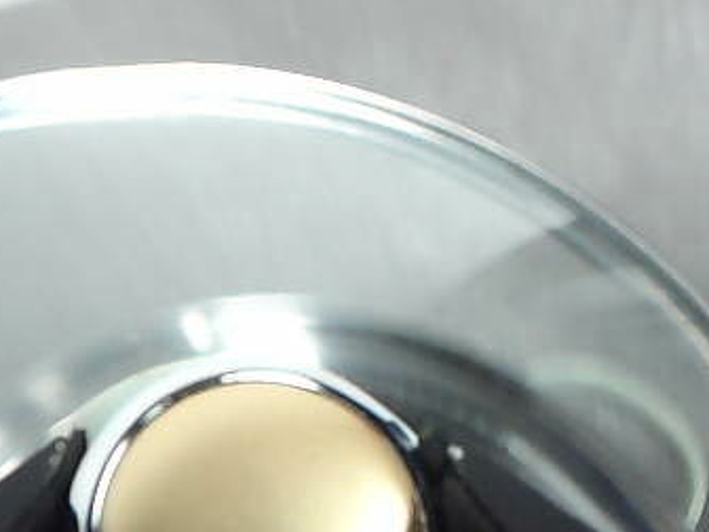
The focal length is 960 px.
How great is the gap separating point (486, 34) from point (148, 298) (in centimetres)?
54.3

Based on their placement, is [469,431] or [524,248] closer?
[469,431]

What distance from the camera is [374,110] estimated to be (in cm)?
21.8

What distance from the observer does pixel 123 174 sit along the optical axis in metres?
0.207

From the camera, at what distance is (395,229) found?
0.710ft

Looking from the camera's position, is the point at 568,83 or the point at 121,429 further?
the point at 568,83

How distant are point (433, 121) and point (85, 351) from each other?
0.307ft

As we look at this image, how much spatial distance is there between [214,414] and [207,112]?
11.5cm

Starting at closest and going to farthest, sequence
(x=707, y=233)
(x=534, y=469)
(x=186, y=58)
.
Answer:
(x=534, y=469), (x=707, y=233), (x=186, y=58)

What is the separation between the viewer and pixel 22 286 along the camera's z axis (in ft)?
0.651

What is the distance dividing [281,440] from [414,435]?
20 millimetres

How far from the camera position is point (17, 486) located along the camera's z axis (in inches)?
4.22

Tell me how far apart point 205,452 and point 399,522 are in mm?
23

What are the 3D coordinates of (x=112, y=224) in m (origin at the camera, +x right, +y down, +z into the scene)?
(-0.053, -0.009, 0.206)

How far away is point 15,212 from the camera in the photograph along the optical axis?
20.0 cm

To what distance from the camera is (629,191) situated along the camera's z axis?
600 mm

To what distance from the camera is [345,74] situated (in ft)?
2.148

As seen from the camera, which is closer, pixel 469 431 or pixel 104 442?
pixel 104 442

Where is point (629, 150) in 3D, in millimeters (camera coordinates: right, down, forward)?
(172, -72, 626)

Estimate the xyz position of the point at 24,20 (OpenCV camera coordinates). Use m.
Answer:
(-0.234, -0.175, 0.663)

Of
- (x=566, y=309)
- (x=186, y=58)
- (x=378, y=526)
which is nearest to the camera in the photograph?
(x=378, y=526)

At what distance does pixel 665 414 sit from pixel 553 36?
54.8 cm

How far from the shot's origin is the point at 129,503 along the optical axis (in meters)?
0.103
